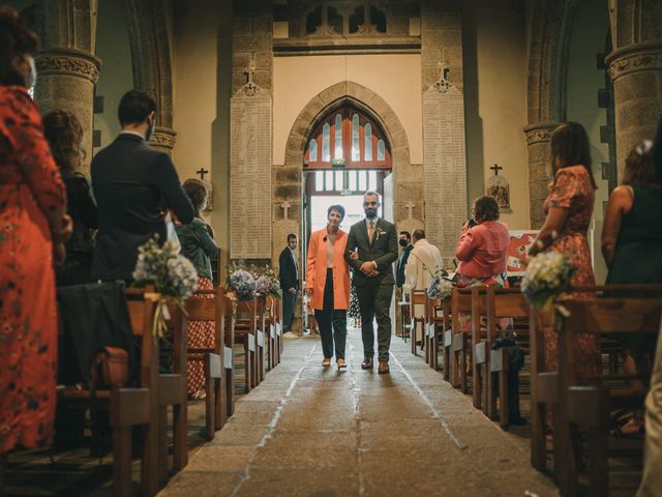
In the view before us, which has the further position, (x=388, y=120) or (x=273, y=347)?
(x=388, y=120)

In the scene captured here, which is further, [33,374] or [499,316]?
[499,316]

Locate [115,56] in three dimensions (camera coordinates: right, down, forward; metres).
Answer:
(-3.79, -3.37, 12.94)

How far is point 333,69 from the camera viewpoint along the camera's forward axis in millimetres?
13211

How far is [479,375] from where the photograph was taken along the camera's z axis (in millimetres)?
4949

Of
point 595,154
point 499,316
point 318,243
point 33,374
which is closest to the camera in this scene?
point 33,374

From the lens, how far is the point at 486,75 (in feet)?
43.6

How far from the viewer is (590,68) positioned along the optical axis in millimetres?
13094

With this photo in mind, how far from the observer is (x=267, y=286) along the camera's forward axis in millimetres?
6625

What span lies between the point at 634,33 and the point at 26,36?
717 centimetres

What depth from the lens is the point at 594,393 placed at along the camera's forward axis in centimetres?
263

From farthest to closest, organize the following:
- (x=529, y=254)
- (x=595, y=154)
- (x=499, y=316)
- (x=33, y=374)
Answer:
(x=595, y=154), (x=499, y=316), (x=529, y=254), (x=33, y=374)

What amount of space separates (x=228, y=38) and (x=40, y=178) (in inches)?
452

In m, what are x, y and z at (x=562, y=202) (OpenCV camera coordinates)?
(1.14, -0.23, 3.63)

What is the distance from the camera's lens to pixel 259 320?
6531mm

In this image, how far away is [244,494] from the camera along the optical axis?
284 cm

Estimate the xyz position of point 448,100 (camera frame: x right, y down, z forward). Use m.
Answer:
(2.05, -2.57, 12.84)

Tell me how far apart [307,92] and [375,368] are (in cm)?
713

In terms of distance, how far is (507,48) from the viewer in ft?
43.6

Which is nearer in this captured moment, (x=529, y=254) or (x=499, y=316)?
(x=529, y=254)

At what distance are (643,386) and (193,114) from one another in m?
11.1

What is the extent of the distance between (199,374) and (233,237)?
7.36 meters

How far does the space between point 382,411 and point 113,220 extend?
2.16 meters
